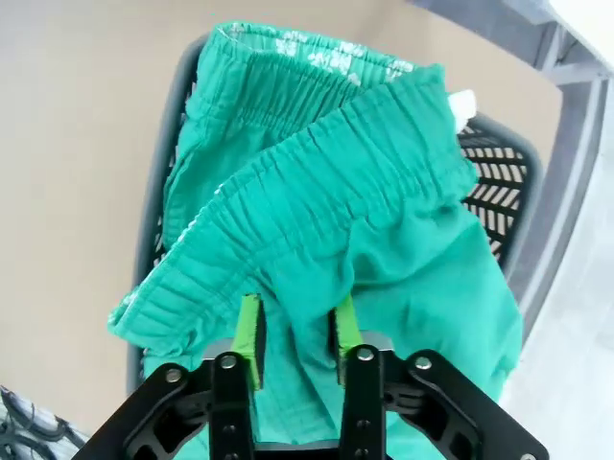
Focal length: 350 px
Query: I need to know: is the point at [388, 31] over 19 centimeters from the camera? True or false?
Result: True.
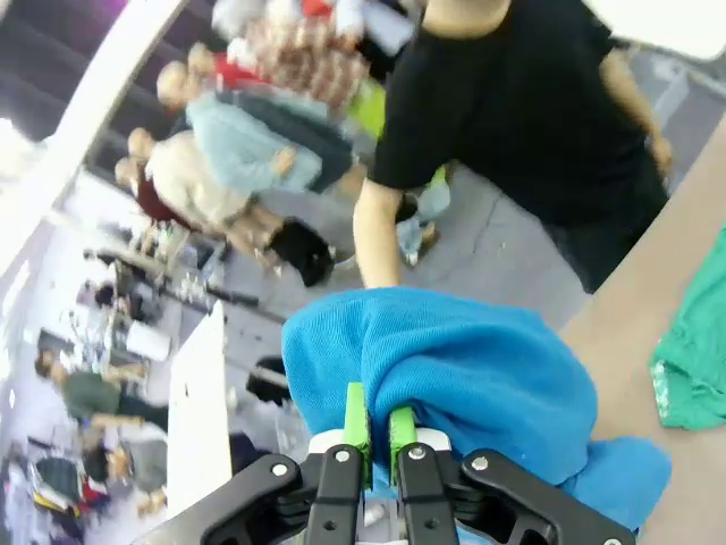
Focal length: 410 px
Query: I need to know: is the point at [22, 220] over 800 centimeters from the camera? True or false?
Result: False.
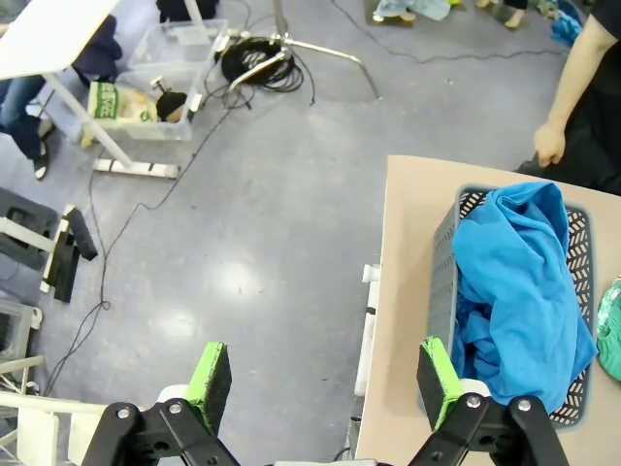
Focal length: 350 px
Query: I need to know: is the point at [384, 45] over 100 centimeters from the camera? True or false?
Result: True.
